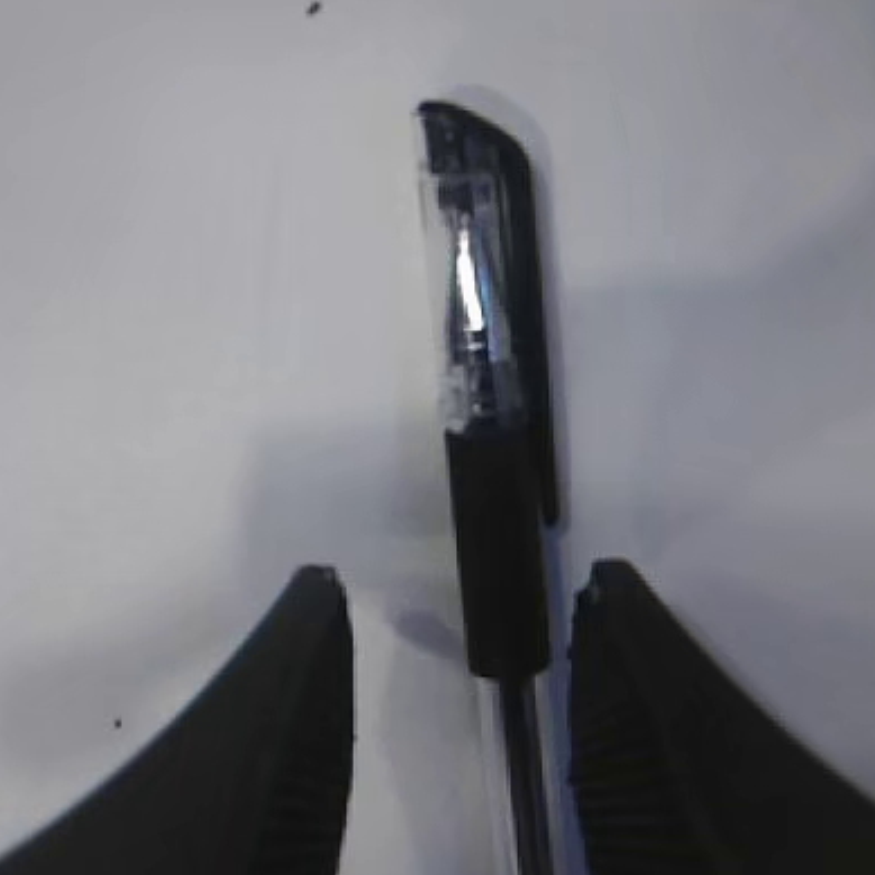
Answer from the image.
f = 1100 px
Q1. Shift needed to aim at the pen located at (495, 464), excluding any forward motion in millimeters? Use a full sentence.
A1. Lining the jaws up with the pen located at (495, 464) requires a translation of 5 millimeters right and 7 millimeters up.

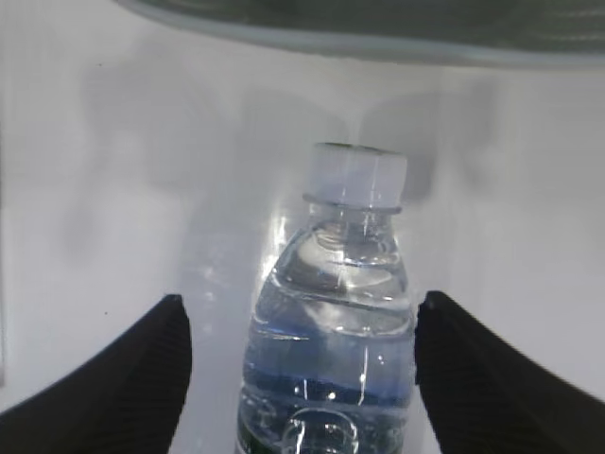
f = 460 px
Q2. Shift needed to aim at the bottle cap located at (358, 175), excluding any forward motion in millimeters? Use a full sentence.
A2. Lining the jaws up with the bottle cap located at (358, 175) requires a translation of 19 millimeters right and 24 millimeters up.

